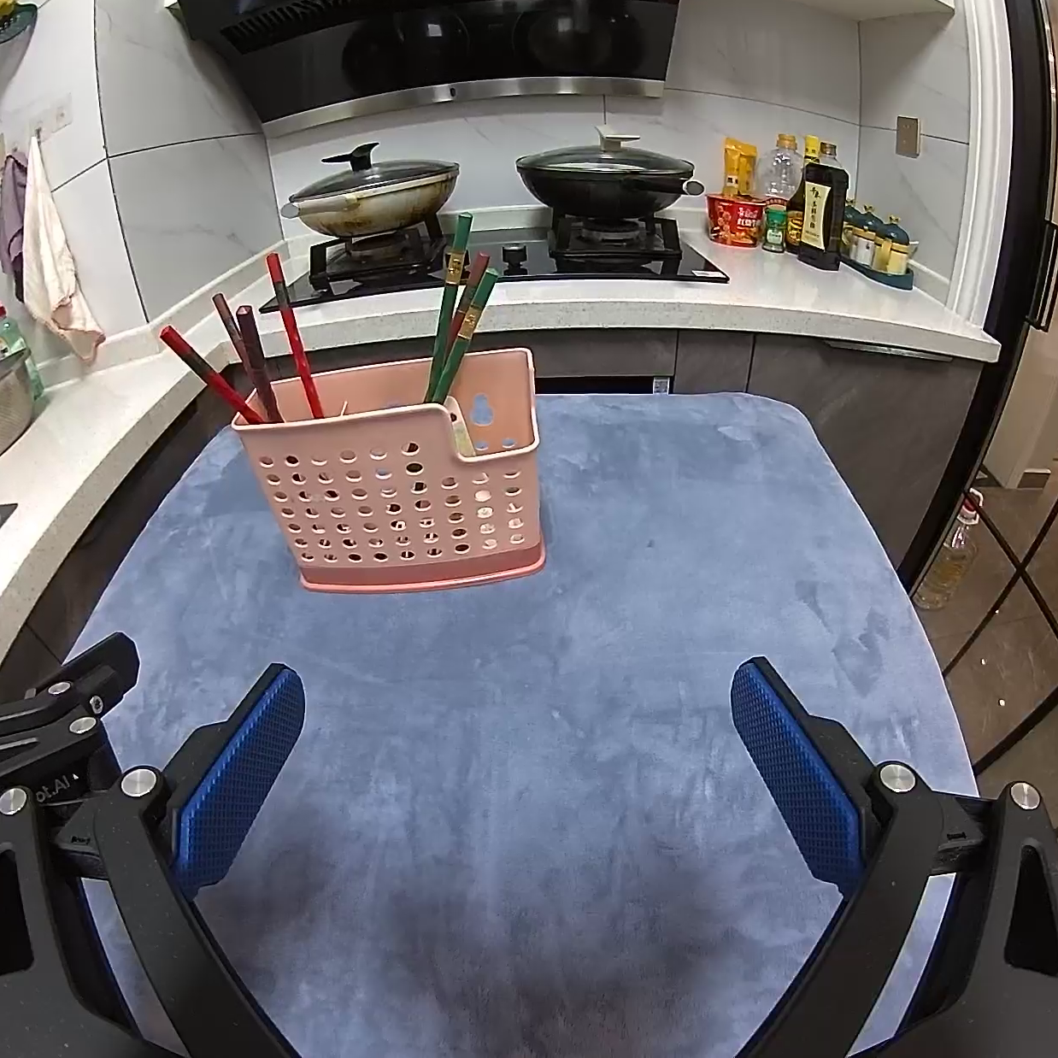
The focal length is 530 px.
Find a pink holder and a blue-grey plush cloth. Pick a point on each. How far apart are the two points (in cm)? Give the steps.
Pink holder: pixel (376, 500), depth ~ 31.9 cm
Blue-grey plush cloth: pixel (518, 836), depth ~ 24.1 cm
Difference in the image plane ~ 19.7 cm
Depth difference = 31.9 - 24.1 = 7.8 cm
Straight-line distance = sqrt(difference in the image plane**2 + depth difference**2) = sqrt(19.7**2 + 7.8**2) = 21.2 cm
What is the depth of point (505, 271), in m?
0.77
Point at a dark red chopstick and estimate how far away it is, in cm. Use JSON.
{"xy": [172, 338], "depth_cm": 22.5}
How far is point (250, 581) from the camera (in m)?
0.39
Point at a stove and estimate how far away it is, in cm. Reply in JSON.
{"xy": [570, 245], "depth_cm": 83.8}
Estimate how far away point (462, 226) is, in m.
0.23
